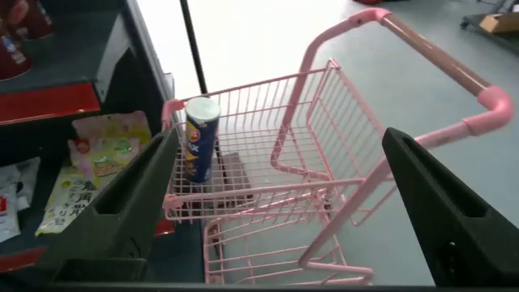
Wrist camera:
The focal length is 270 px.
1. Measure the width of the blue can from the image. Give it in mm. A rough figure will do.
From the image, the width of the blue can is estimated at 55 mm.
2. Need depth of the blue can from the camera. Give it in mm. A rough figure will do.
The blue can appears at a camera distance of 532 mm.
